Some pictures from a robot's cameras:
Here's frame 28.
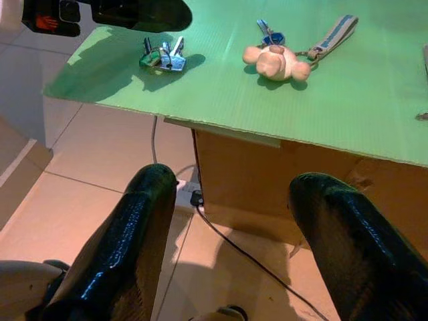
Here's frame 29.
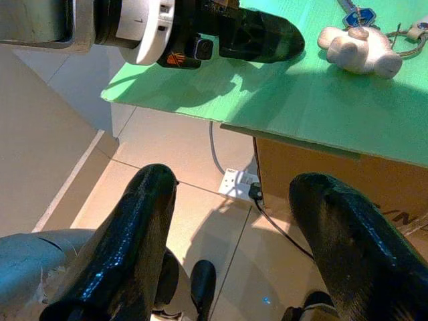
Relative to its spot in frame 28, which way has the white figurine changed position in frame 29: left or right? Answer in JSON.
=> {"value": "right"}
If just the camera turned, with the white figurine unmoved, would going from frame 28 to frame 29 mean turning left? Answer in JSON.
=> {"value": "yes"}
